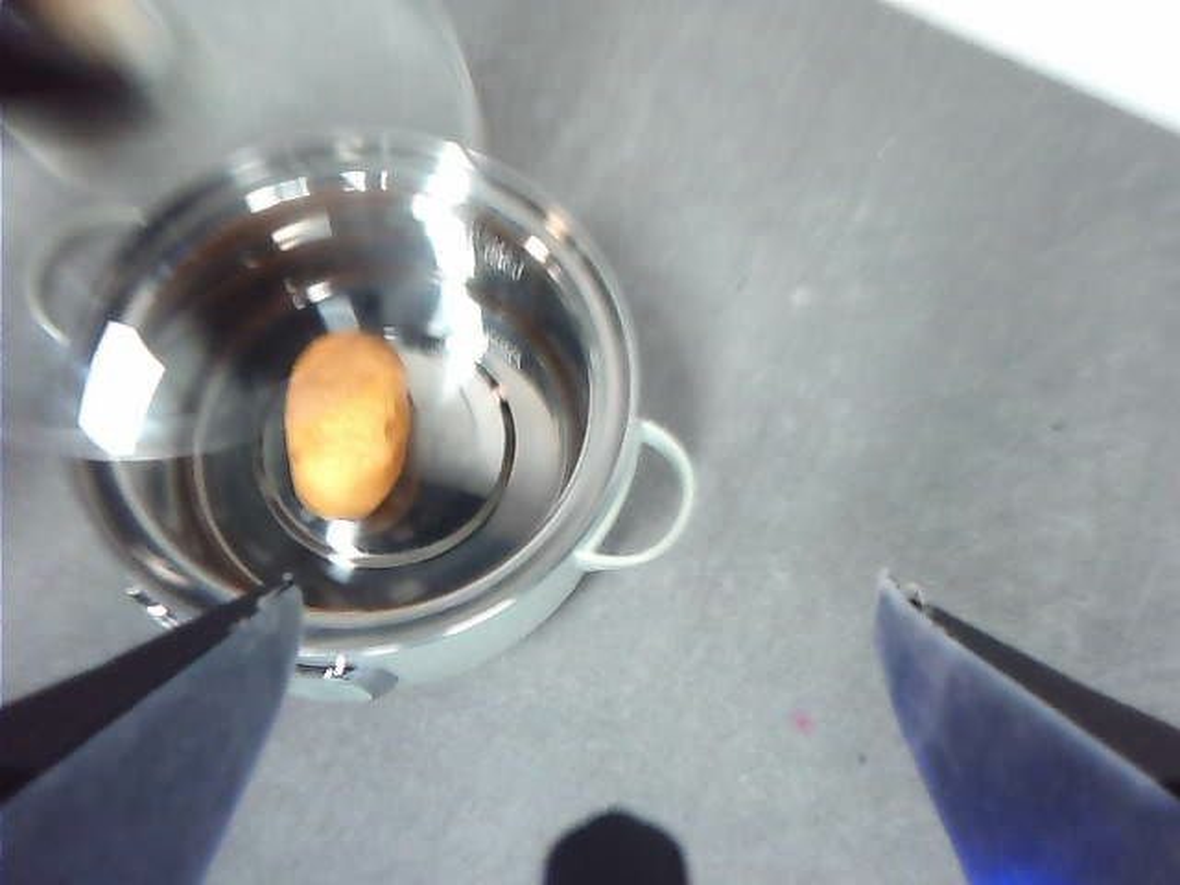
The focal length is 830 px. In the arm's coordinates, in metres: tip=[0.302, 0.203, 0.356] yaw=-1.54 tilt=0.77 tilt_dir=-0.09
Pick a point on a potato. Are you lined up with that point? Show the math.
Potato: pixel (347, 424)
Where the gripper would land, going straight down: (521, 731)
Gap right in the image ≈ -0.090 m
Gap up in the image ≈ 0.123 m
Image right, in the arm's axes = (cos(yaw), sin(yaw)) = (cos(-1.54), sin(-1.54)) = (0.031, -1.000)
Image up, in the arm's axes = (-sin(yaw), cos(yaw)) = (1.000, 0.031)
Move = gap right × image right + gap up × image up = -0.090 × (0.031, -1.000) + 0.123 × (1.000, 0.031) = (0.120, 0.094) m
New position = tip + move = (0.302, 0.203) + (0.120, 0.094) = (0.422, 0.297) m
Length of the move = √(0.120² + 0.094²) = 0.152 m
Lined up (within 0.02 m)? 0.152 ≥ 0.02, so no
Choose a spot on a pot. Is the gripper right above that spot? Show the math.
Pot: pixel (458, 439)
Where the gripper would land, going straight down: (521, 731)
Gap right in the image ≈ -0.046 m
Gap up in the image ≈ 0.154 m
Image right, in the arm's axes = (cos(yaw), sin(yaw)) = (cos(-1.54), sin(-1.54)) = (0.031, -1.000)
Image up, in the arm's axes = (-sin(yaw), cos(yaw)) = (1.000, 0.031)
Move = gap right × image right + gap up × image up = -0.046 × (0.031, -1.000) + 0.154 × (1.000, 0.031) = (0.153, 0.051) m
New position = tip + move = (0.302, 0.203) + (0.153, 0.051) = (0.455, 0.254) m
Length of the move = √(0.153² + 0.051²) = 0.161 m
Lined up (within 0.02 m)? 0.161 ≥ 0.02, so no
